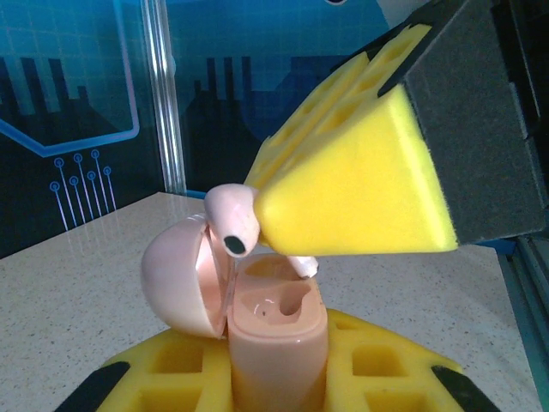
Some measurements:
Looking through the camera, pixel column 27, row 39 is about 20.4 in away.
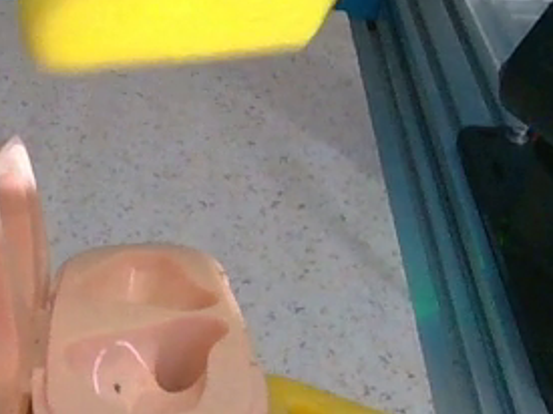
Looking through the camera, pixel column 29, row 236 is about 3.1 in away.
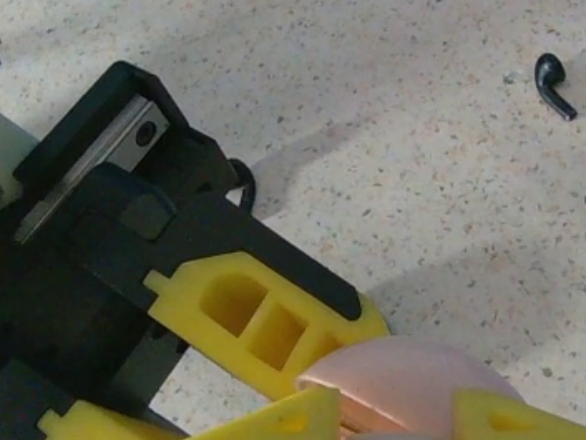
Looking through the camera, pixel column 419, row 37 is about 12.8 in away.
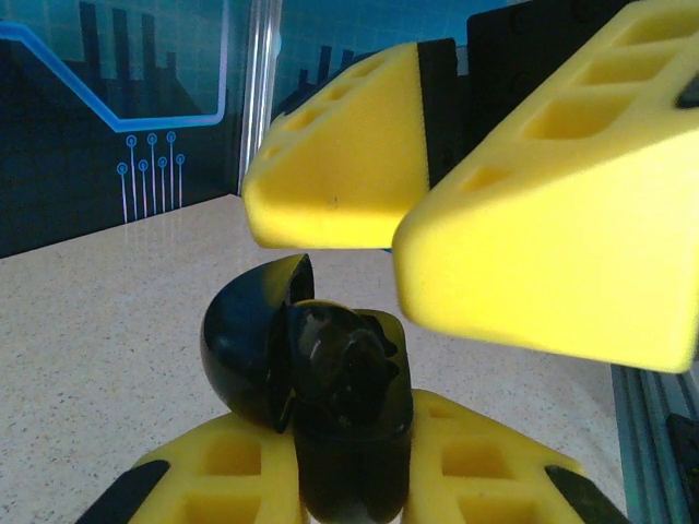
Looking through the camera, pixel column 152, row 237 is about 25.0 in away.
